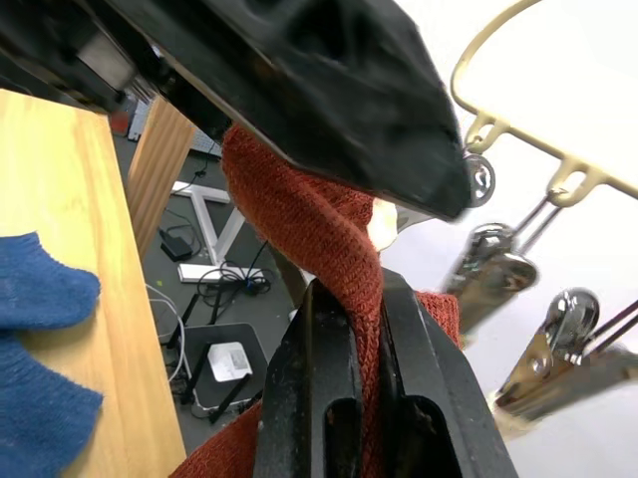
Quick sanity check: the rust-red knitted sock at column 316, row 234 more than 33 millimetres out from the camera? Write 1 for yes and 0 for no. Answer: 1
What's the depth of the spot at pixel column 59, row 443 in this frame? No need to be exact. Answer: Approximately 213 millimetres.
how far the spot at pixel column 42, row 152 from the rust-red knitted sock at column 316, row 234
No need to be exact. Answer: roughly 450 millimetres
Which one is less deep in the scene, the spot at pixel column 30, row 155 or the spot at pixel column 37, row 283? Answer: The spot at pixel column 37, row 283 is the nearer one.
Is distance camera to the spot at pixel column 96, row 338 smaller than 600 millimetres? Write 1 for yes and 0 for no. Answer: 1
